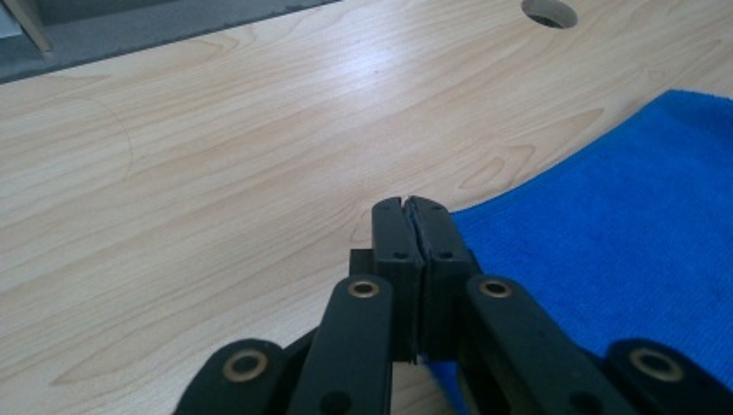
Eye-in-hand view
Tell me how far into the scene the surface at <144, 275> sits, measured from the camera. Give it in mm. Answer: ~162 mm
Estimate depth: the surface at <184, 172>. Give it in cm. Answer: ~19.4 cm
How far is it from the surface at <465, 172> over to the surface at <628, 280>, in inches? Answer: ~3.8 in
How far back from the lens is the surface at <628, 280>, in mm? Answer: ~181 mm
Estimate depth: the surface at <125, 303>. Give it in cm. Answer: ~15.5 cm
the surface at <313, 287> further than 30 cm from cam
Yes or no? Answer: no
